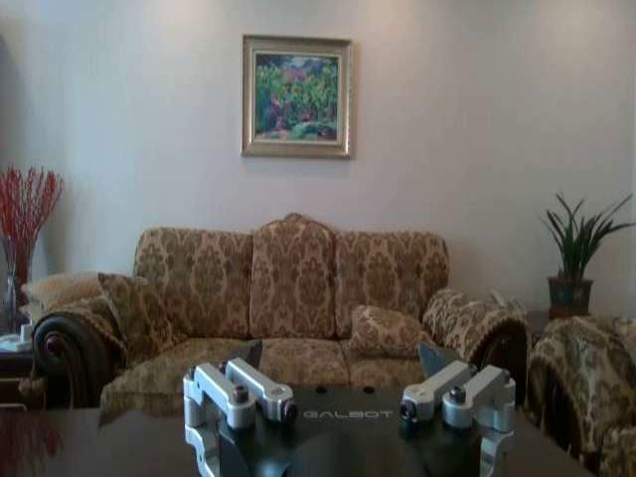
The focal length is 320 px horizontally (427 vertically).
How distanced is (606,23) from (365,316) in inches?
100.62

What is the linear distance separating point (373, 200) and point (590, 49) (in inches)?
73.78

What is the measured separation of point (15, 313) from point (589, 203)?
4031 millimetres

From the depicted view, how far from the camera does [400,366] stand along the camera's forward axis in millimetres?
1536

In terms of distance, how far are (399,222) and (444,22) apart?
3.804 ft

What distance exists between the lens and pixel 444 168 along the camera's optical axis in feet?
7.85

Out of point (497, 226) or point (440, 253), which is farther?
point (497, 226)

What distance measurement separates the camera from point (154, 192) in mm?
2304

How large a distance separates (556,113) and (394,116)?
123.8 centimetres

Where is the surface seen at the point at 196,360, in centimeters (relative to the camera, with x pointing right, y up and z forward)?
(-61.0, -41.8, 155.6)

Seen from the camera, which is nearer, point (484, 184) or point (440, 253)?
point (440, 253)

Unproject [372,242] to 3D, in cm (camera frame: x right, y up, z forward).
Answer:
(32.4, 1.0, 210.1)

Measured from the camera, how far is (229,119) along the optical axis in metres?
2.32

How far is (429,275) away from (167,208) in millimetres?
1849

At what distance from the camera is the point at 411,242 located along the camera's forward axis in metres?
2.10

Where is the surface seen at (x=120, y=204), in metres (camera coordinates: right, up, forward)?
(-1.443, 0.219, 2.293)

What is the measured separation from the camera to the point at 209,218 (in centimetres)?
232.3

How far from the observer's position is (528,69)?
240.7 cm

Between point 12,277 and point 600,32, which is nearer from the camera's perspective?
point 12,277

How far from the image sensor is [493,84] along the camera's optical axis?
2.40m

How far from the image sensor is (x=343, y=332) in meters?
1.99
